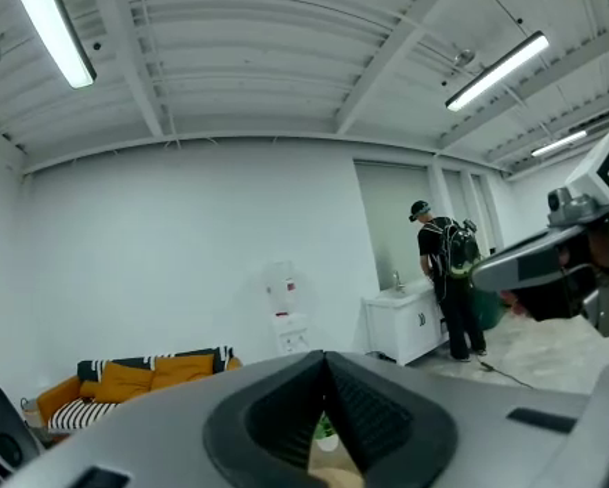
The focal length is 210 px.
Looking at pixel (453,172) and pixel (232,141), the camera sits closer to pixel (232,141).
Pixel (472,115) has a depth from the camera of 2.26 metres.
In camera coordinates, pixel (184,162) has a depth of 2.03 metres.
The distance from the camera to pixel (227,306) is 1.91 metres.
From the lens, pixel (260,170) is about 2.23 metres away.
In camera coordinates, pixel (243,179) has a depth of 2.17 metres.
